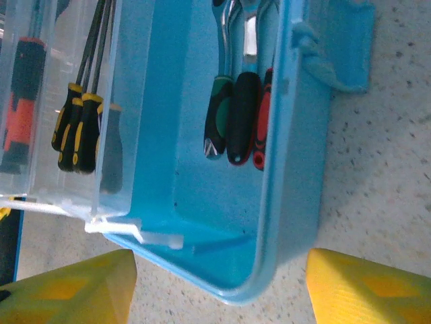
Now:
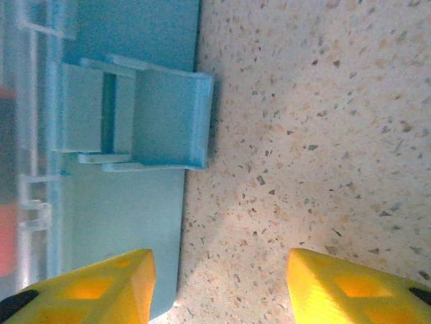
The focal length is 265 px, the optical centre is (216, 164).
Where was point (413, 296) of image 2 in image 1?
on the gripper
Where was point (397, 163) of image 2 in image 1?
[335, 233]
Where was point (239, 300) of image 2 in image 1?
[241, 317]
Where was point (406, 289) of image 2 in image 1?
on the gripper
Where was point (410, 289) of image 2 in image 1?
on the gripper
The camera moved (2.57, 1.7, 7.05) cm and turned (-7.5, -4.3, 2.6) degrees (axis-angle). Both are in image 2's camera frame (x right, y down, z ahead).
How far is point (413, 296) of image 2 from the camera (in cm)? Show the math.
In image 1: it moves with the camera, so can't triangulate
Depth ≈ 5.9 cm
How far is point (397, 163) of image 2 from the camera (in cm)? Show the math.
In image 1: (335, 233)
Lens distortion: small
With the camera's turn undone = (335, 233) rotated by (7.5, 4.3, -2.6) degrees = (359, 193)
Disparity in x = 359 − 397 = -38 px
Pixels from centre = 359 − 216 = 143 px
Depth = (focal length × move right − pixels from centre × move ahead) ÷ disparity = (265 × 2.57 − 143 × 7.05) ÷ (-38) = (681.05 − 1008.15) ÷ (-38) = -327.1 ÷ (-38) = 8.6 cm
